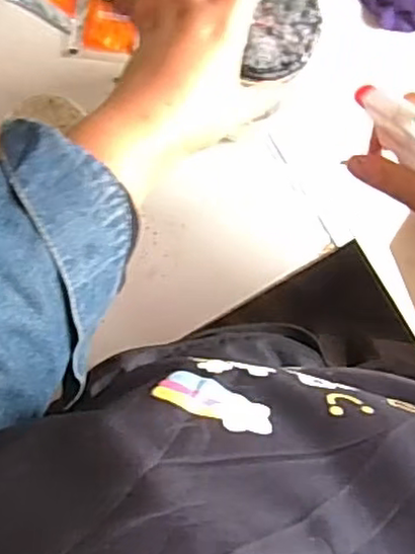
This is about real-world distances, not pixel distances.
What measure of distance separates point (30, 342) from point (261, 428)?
0.438ft

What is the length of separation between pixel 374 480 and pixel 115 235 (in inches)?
6.91

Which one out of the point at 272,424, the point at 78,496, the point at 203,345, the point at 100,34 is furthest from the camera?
the point at 100,34

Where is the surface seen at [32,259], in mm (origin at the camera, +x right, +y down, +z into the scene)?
(-81, -8, 316)

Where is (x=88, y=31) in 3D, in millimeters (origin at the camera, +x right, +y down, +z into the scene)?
(-108, -222, 606)

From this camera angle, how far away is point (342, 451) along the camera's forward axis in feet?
0.78

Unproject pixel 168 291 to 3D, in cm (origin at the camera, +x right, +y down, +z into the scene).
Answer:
(-3.5, 1.2, 60.6)

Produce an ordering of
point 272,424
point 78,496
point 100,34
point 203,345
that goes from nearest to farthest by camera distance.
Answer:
point 78,496, point 272,424, point 203,345, point 100,34

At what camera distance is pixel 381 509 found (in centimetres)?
21.7

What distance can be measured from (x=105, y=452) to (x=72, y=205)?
6.08 inches

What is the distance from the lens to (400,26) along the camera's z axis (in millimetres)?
619

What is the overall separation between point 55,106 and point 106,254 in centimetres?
21.8

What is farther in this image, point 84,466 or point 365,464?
point 365,464

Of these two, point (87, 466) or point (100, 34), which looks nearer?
point (87, 466)

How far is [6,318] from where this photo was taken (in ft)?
1.00

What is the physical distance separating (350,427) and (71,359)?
16.4 centimetres

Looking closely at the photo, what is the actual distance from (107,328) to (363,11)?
374 mm

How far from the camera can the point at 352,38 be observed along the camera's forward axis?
0.62m

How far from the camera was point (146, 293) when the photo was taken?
1.975 ft

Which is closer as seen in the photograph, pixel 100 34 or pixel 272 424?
pixel 272 424

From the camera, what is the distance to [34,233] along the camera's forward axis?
0.32 meters

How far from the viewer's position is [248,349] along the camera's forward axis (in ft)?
1.36

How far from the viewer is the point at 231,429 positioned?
235 mm
